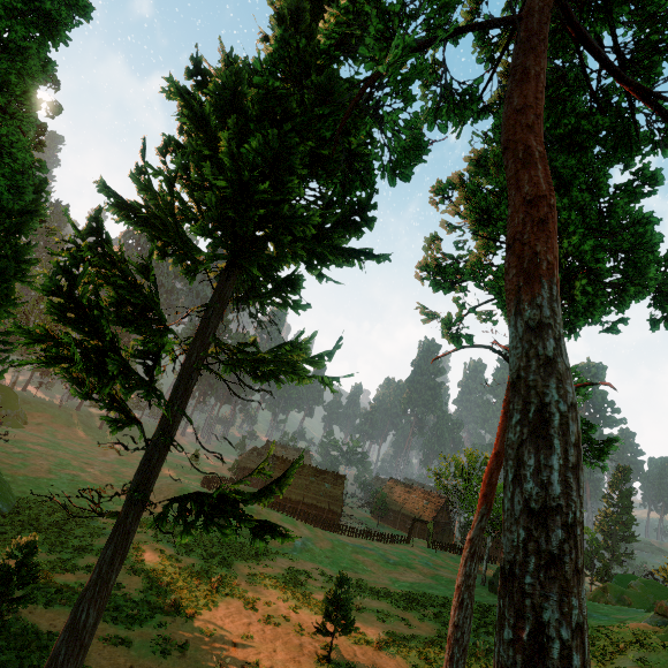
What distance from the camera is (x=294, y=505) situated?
183ft

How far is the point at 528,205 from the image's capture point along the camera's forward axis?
6.44m

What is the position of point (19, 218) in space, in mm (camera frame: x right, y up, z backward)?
(-12255, 4492, -14342)

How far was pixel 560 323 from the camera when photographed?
5.59 meters

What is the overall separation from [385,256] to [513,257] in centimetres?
750

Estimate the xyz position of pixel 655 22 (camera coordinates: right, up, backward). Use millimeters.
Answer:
(11216, 10847, -12990)

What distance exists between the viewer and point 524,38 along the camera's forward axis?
8.60 m

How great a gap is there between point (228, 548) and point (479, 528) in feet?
78.2

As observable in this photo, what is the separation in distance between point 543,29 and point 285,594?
30.0 metres

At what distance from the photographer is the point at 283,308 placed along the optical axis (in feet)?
48.9

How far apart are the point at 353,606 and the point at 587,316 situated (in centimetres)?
2370

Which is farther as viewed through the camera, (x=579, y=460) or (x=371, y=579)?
(x=371, y=579)

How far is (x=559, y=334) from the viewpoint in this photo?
5472 mm

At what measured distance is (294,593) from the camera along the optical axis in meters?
24.7

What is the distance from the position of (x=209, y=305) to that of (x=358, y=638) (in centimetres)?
2000

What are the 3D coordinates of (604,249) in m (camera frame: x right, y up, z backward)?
(10.44, 3.26, -14.32)

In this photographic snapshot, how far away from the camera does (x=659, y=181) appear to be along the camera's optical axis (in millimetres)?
14556

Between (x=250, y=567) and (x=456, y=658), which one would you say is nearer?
(x=456, y=658)

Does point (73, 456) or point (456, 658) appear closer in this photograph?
point (456, 658)

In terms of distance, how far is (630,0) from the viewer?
12560 mm

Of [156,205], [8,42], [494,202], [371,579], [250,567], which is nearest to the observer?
[8,42]

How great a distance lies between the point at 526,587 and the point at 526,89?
29.3 ft

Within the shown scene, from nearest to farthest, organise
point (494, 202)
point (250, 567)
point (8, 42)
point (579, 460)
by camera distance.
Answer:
1. point (579, 460)
2. point (8, 42)
3. point (494, 202)
4. point (250, 567)
